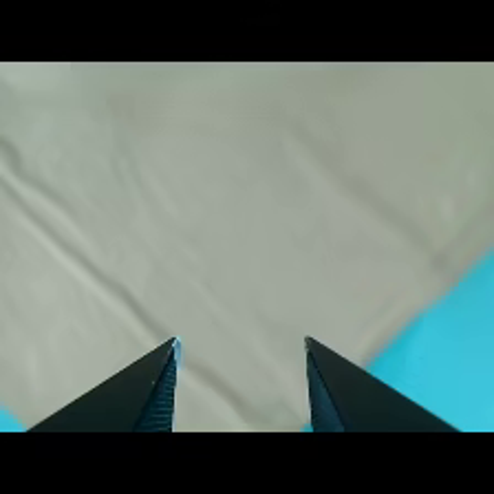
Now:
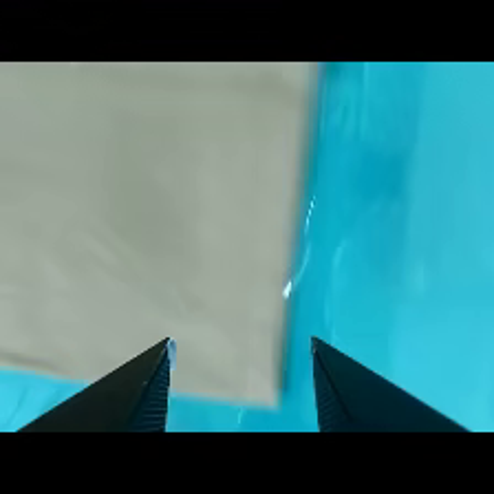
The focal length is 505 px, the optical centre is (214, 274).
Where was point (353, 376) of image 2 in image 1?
on the gripper
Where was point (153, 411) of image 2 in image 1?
on the gripper
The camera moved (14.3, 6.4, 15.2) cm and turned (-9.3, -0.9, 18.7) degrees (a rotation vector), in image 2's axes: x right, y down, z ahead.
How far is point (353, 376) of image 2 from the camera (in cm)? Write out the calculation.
Match in image 1: it moves with the camera, so can't triangulate
Depth ≈ 13.2 cm
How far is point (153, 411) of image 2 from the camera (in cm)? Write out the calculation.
Match in image 1: it moves with the camera, so can't triangulate
Depth ≈ 14.4 cm
